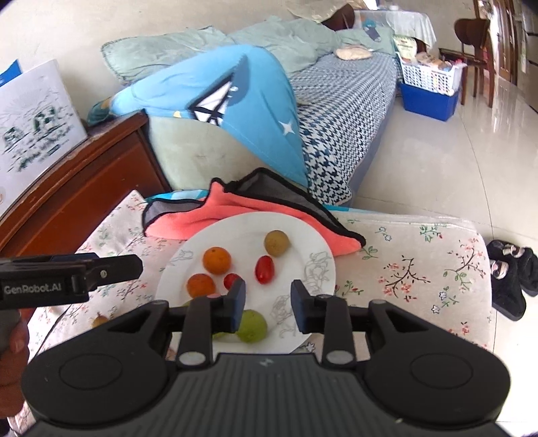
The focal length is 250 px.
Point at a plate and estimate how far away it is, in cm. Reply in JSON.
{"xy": [309, 261], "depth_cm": 26.1}
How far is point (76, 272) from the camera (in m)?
0.109
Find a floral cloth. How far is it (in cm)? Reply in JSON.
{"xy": [428, 266], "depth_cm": 23.0}
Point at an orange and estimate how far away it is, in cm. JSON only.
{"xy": [217, 260], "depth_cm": 27.4}
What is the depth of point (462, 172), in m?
0.809
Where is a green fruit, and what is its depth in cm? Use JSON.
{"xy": [253, 328], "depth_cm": 20.1}
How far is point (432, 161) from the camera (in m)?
0.912
